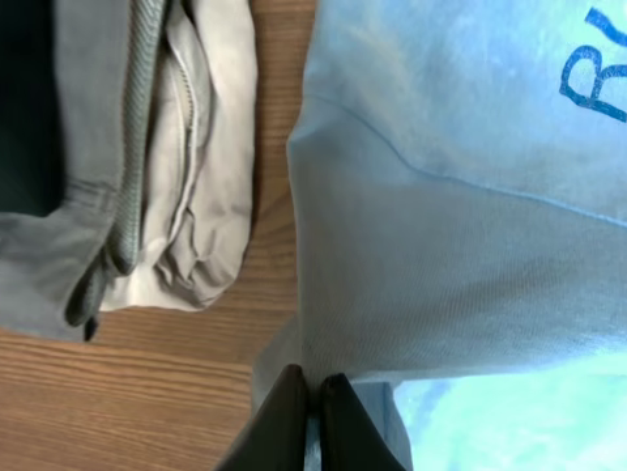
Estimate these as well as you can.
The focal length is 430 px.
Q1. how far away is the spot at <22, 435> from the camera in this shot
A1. roughly 34.3 cm

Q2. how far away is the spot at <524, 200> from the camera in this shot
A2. roughly 22.5 cm

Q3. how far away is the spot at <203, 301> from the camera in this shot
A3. roughly 25.6 cm

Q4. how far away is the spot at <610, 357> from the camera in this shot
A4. roughly 22.3 cm

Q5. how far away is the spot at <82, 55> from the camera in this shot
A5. roughly 15.8 cm

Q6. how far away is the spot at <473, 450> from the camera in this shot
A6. roughly 25.9 cm

